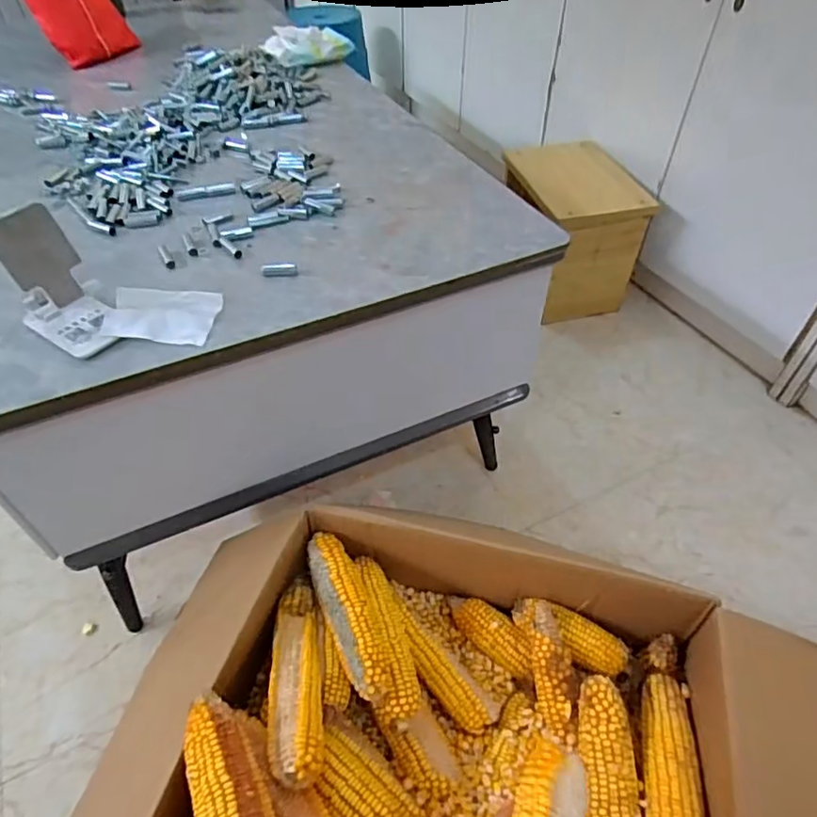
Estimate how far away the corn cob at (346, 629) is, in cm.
60.7
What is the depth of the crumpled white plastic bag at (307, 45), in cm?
113.5
